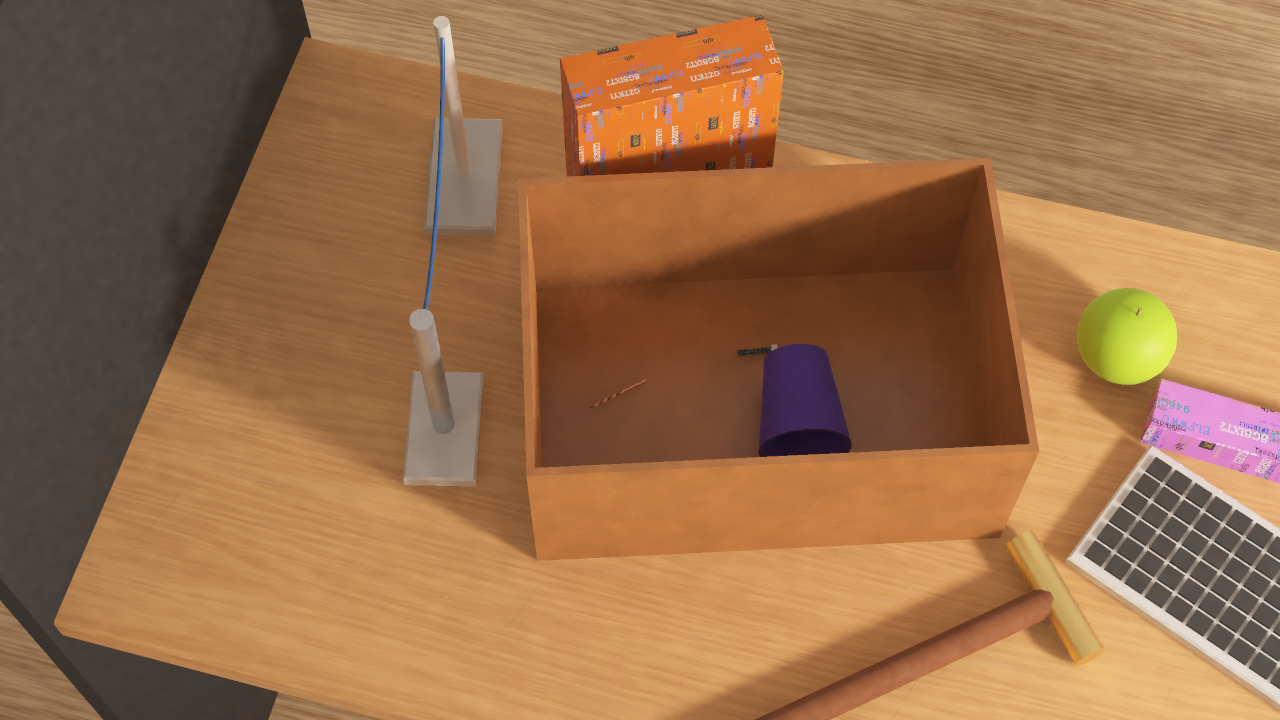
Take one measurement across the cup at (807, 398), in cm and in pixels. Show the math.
Actual size ~ 6.2 cm
Opposite edges: (762, 401), (838, 397)
Size in pixels = sqrt((838 - 762)**2 + (401 - 397)**2) = 76 px
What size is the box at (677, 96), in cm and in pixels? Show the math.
Actual size ~ 17.6 cm
Opposite edges: (562, 103), (781, 90)
Size in pixels = sqrt((781 - 562)**2 + (103 - 90)**2) = 219 px
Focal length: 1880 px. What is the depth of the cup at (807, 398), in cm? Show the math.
Depth = focal length * actual size / size in pixels = 1880 * 6.2 / 76 = 153.4 cm
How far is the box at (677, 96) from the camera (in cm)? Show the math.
Depth = focal length * actual size / size in pixels = 1880 * 17.6 / 219 = 151.1 cm
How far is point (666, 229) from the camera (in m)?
1.572
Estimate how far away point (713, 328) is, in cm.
163.0
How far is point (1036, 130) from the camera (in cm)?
259.3
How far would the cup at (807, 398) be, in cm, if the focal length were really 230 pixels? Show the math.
Depth = focal length * actual size / size in pixels = 230 * 6.2 / 76 = 18.8 cm
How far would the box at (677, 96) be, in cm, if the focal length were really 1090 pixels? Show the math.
Depth = focal length * actual size / size in pixels = 1090 * 17.6 / 219 = 87.6 cm
